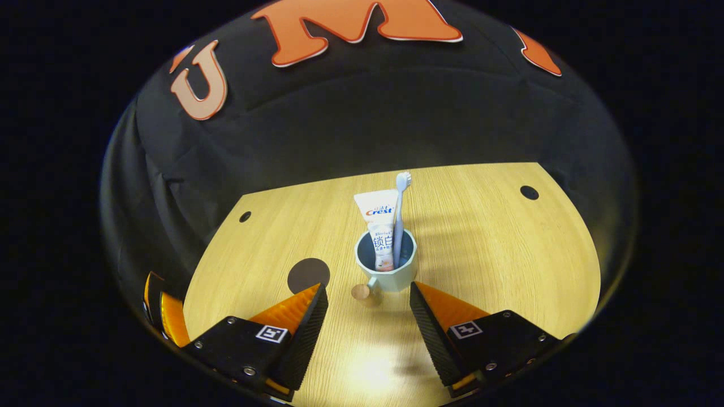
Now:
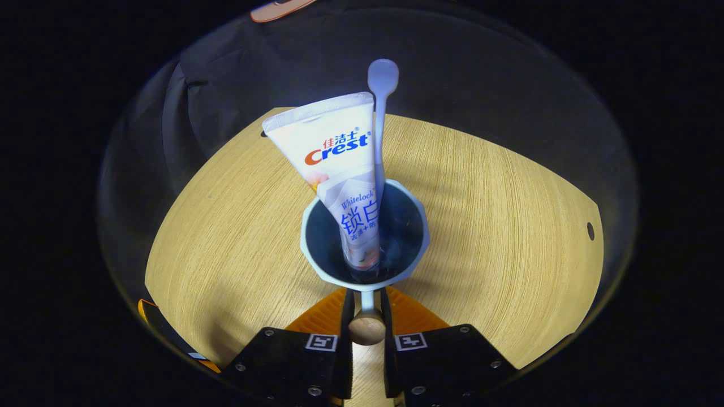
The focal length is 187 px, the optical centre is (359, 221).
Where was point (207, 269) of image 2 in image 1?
hidden
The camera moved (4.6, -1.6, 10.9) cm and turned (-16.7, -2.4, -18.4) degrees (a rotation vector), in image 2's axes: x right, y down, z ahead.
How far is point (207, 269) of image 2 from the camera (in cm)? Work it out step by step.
In image 1: hidden, so can't triangulate
Depth by eye ≈ 22.7 cm
